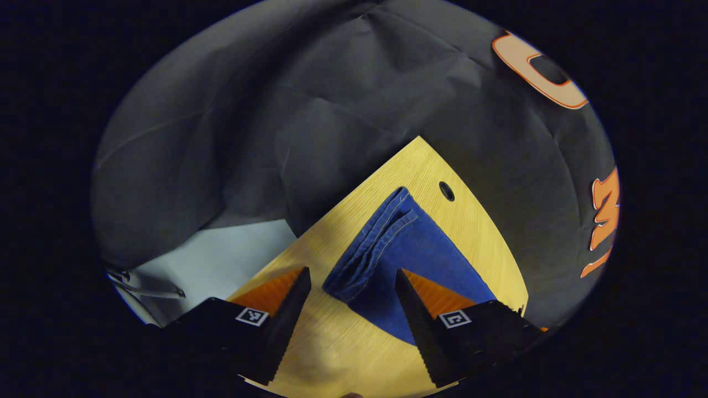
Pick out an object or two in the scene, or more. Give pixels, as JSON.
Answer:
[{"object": "jeans", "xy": [412, 260]}, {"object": "bench", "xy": [332, 354]}]

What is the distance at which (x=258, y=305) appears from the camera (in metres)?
0.073
